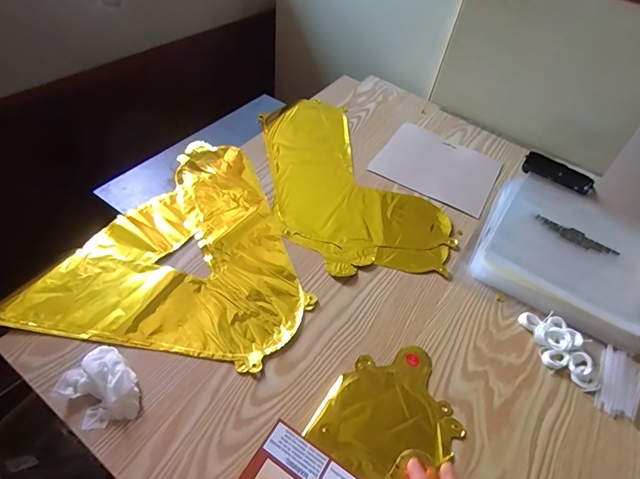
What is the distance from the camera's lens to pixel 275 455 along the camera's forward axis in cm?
36.1

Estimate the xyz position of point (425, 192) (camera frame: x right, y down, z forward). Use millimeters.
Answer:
(172, -78, 646)

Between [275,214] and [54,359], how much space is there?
32.2 cm

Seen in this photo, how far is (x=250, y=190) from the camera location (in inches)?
23.80

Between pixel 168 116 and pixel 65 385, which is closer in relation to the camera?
pixel 65 385

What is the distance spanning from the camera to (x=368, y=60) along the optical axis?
4.077 feet

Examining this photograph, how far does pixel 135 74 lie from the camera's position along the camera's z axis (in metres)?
0.98

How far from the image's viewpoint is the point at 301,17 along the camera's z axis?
1.08 m

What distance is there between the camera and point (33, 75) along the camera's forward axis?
0.83 meters

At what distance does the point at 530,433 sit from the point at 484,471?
0.231ft

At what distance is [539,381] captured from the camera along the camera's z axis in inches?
17.75

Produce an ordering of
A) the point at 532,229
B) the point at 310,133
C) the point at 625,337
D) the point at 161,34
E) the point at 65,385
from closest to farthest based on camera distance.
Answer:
the point at 65,385 < the point at 625,337 < the point at 532,229 < the point at 310,133 < the point at 161,34

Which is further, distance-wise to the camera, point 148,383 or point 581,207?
point 581,207

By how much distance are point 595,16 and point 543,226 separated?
0.33m

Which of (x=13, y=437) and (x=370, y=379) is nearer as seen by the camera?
(x=370, y=379)

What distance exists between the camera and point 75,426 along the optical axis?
36.0 cm

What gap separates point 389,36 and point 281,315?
1.07 meters

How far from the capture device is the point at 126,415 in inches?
14.63

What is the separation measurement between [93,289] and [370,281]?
0.34 m

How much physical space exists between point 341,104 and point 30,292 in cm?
61.1

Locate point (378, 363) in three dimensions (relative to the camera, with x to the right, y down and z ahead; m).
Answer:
(0.065, 0.140, 0.440)

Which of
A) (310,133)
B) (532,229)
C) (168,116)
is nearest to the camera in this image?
(532,229)

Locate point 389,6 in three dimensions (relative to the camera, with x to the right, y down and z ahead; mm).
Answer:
(202, -685, 1162)
